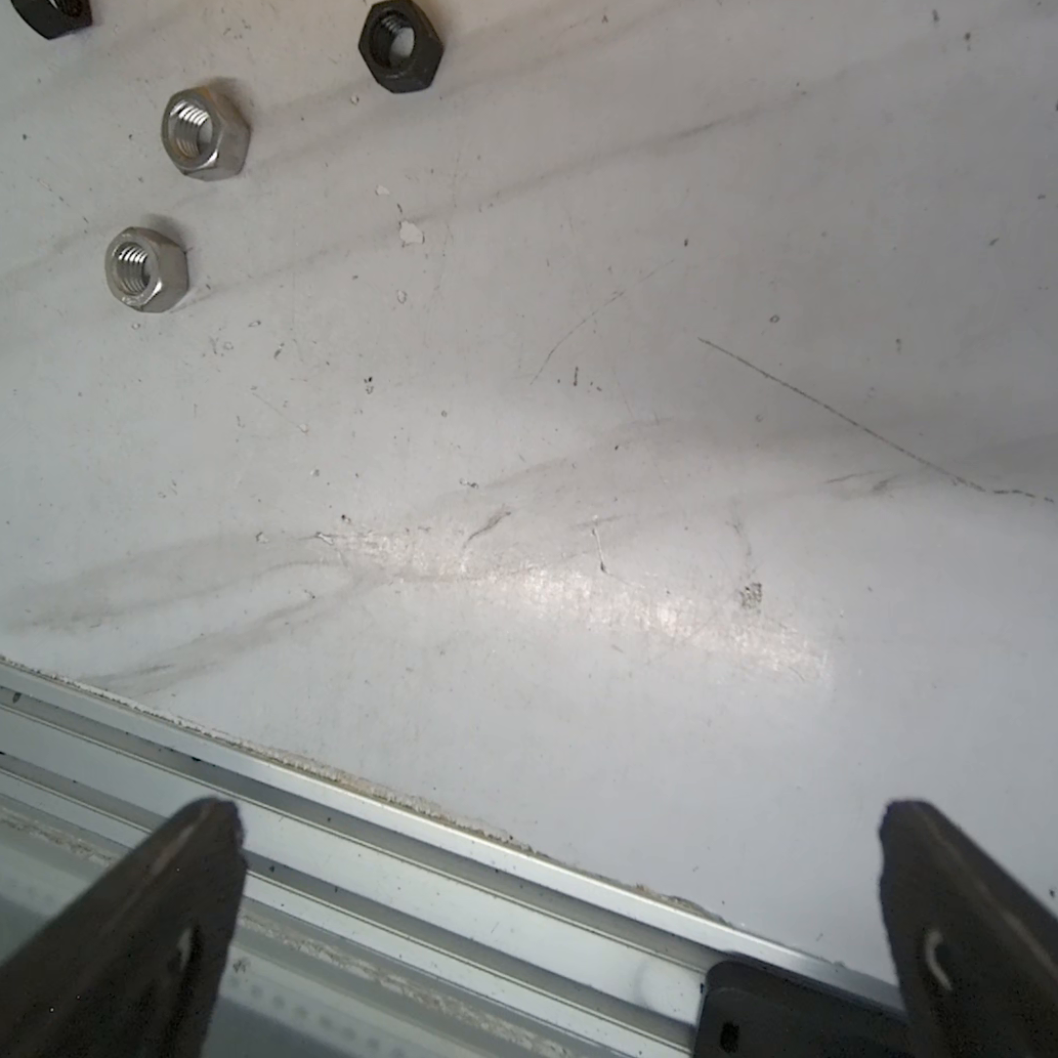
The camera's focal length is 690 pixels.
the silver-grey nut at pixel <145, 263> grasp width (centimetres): 2.7
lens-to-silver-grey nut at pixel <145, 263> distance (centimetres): 24.2
